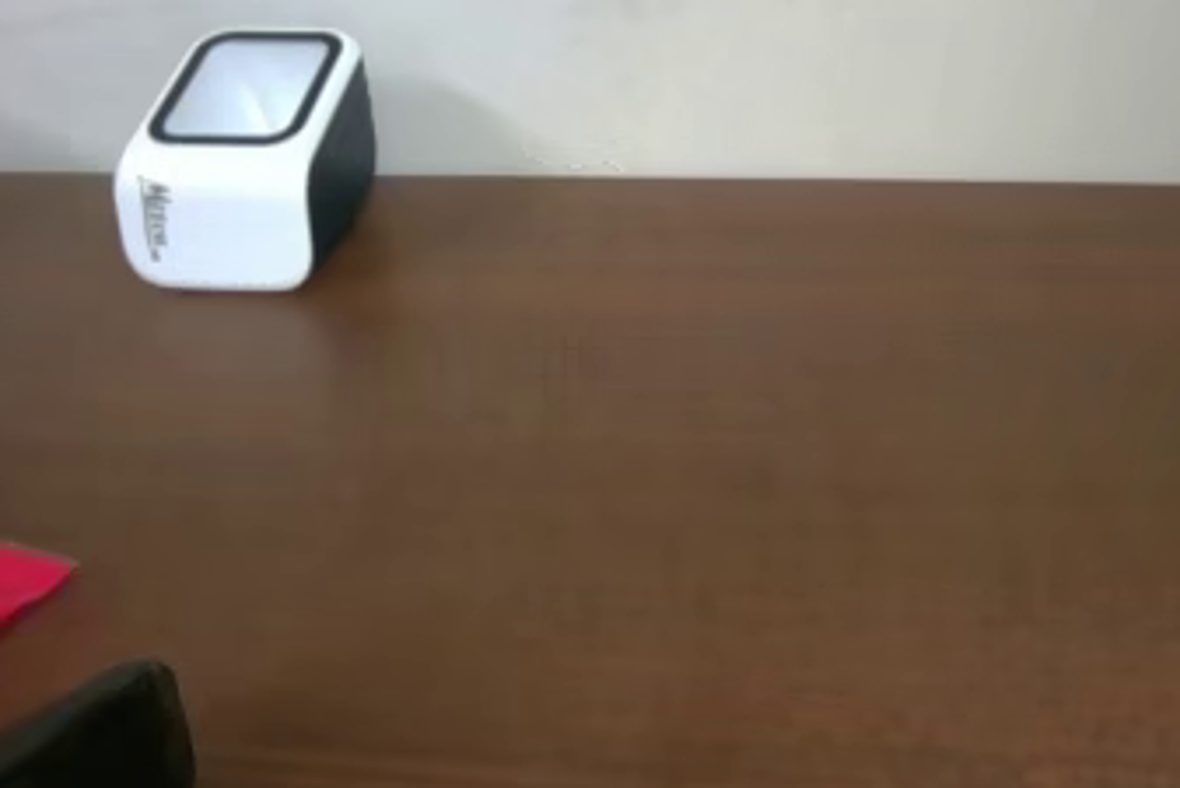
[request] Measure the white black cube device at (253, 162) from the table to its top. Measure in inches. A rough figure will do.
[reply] 3 inches
